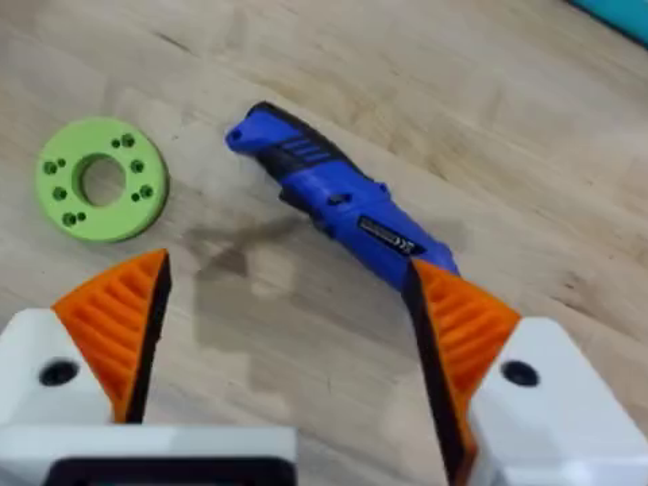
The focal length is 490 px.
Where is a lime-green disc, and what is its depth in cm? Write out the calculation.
Location: (101, 181)
Endpoints: (55, 134), (147, 226)
Span in pixels = √((147 - 55)² + (226 - 134)²) = 130 px
Physical span ≈ 7.9 cm
Depth = focal length · physical span / span in pixels = 490 · 7.9 / 130 = 29.8 cm
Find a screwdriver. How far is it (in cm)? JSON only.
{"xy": [338, 203], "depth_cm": 29.7}
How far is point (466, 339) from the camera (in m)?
0.11
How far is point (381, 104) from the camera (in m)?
0.34
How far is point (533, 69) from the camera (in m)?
0.34
